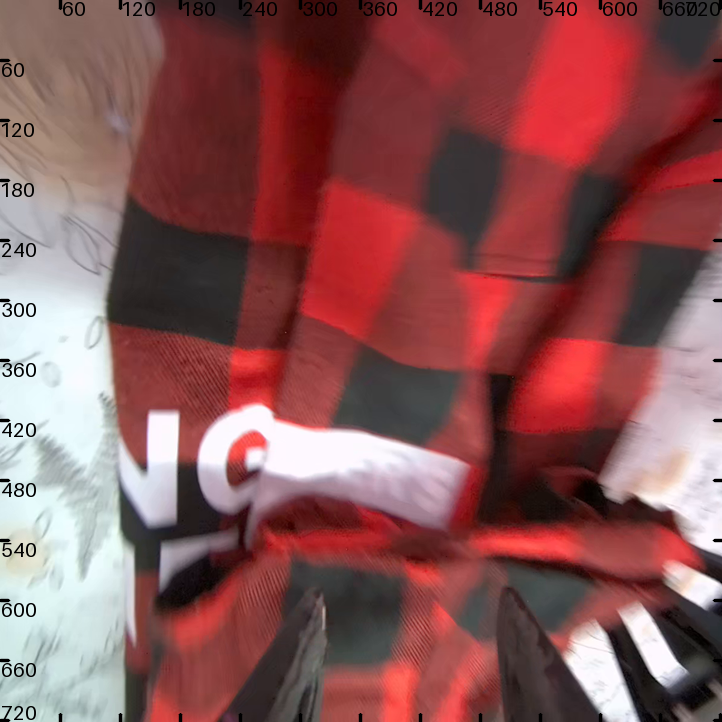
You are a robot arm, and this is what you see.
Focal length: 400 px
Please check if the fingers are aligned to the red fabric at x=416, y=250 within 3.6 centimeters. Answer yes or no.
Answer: no
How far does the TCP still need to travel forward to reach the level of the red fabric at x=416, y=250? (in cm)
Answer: 6.3
